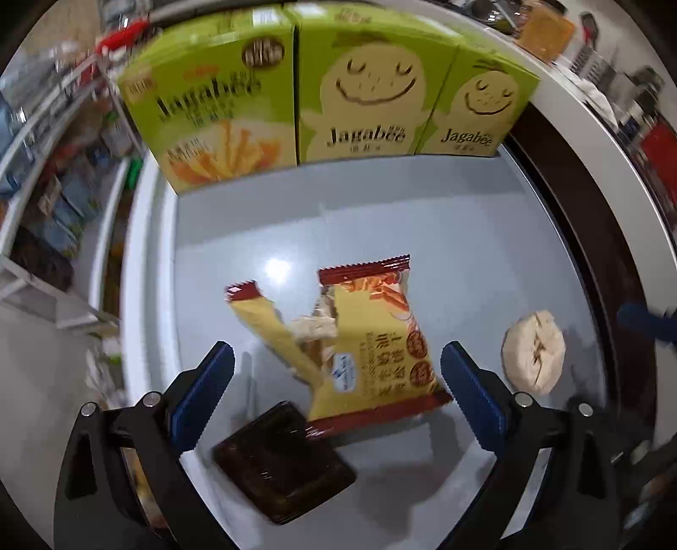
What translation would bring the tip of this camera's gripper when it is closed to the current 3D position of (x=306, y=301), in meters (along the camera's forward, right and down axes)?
(0.023, -0.017, -0.020)

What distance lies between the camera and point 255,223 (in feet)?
0.56

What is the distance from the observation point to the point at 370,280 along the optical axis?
0.408 ft

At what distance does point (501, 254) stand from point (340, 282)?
0.473 feet

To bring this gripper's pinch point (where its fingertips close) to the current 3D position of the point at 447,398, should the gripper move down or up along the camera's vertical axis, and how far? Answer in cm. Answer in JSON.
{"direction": "down", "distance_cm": 2.7}

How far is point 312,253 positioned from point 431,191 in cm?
11.1

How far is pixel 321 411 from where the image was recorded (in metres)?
0.11

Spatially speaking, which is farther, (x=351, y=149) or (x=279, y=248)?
(x=351, y=149)

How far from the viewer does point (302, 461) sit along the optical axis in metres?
0.10

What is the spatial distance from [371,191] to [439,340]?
118 millimetres

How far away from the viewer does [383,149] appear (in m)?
0.19

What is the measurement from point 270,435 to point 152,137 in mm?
184

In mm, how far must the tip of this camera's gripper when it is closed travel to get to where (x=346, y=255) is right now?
61

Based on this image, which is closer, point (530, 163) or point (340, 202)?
point (340, 202)

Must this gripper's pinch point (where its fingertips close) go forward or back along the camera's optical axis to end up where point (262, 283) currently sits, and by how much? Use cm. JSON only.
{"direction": "forward", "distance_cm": 2.5}

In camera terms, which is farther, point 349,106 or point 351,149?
point 351,149

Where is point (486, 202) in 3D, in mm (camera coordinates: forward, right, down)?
(198, 134, -66)

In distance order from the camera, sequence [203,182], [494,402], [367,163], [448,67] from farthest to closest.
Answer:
[367,163], [203,182], [448,67], [494,402]

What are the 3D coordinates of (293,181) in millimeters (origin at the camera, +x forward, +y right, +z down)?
(186, -33, -72)

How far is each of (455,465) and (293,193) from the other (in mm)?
219

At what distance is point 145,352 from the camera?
11.5 centimetres

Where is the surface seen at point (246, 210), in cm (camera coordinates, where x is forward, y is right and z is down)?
(17.4, -6.3, -4.6)

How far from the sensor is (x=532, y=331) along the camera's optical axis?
13.1 cm

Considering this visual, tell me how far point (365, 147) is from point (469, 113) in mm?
97

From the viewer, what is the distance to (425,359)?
0.377 feet

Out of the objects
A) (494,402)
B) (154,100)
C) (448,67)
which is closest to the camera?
(494,402)

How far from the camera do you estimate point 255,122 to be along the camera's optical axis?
0.14m
